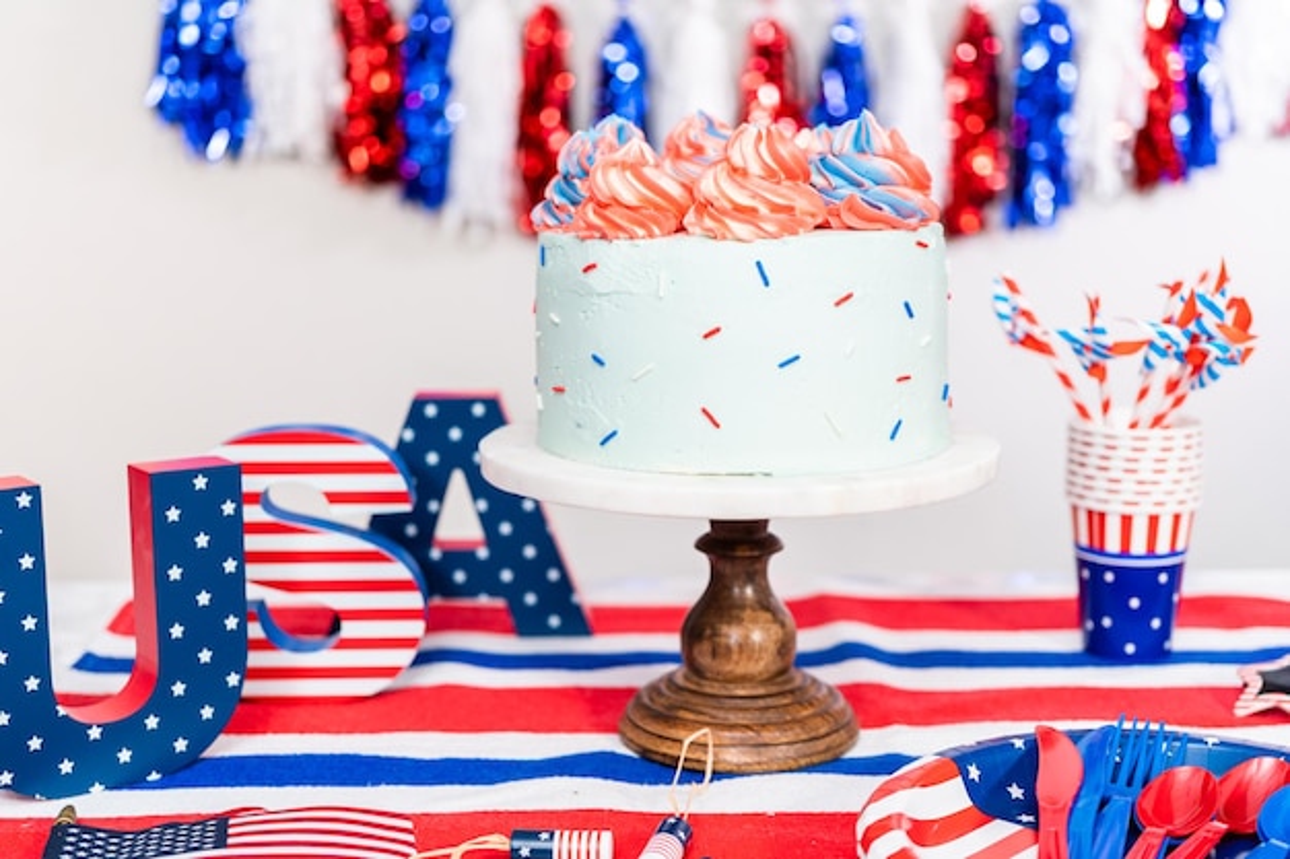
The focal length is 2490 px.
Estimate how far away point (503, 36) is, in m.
1.786
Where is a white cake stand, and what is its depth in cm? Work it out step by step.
Pixel: (736, 594)
Endpoints: (514, 425), (856, 722)
Apparent size = sqrt((856 - 514)^2 + (722 - 425)^2) = 453 px
Real size: about 22.9 cm
Depth = focal length * real size / apparent size = 2490 * 22.9 / 453 = 125.9 cm
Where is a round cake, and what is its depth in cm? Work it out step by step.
Pixel: (742, 303)
Endpoints: (540, 291), (944, 316)
Apparent size = sqrt((944 - 540)^2 + (316 - 291)^2) = 405 px
Real size: about 19.7 cm
Depth = focal length * real size / apparent size = 2490 * 19.7 / 405 = 121.1 cm
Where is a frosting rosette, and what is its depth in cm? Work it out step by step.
Pixel: (757, 188)
Endpoints: (685, 221), (808, 165)
Apparent size = sqrt((808 - 685)^2 + (221 - 165)^2) = 135 px
Real size: about 6.5 cm
Depth = focal length * real size / apparent size = 2490 * 6.5 / 135 = 119.9 cm
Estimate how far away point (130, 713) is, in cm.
121.9
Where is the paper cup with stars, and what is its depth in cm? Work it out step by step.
Pixel: (1132, 534)
Endpoints: (1126, 660), (1136, 431)
Apparent size = sqrt((1136 - 1126)^2 + (660 - 431)^2) = 229 px
Real size: about 12.7 cm
Depth = focal length * real size / apparent size = 2490 * 12.7 / 229 = 138.1 cm
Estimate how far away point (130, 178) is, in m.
1.854
